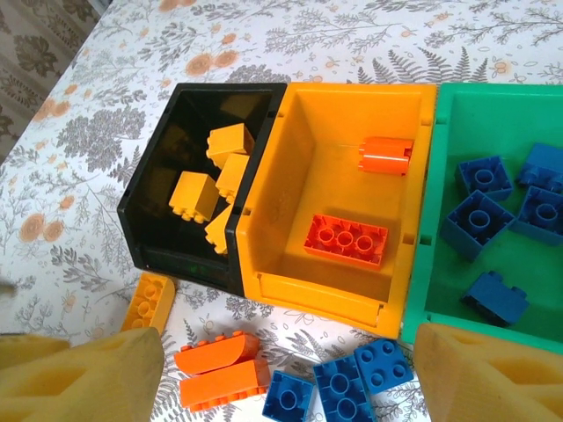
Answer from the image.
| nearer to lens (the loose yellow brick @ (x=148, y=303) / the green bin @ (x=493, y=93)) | green bin |
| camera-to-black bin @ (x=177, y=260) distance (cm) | 29.8 |
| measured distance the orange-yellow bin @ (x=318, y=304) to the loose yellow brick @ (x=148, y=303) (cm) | 16.6 |
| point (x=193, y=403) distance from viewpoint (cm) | 25.6 |
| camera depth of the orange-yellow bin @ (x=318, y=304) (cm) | 25.1 |
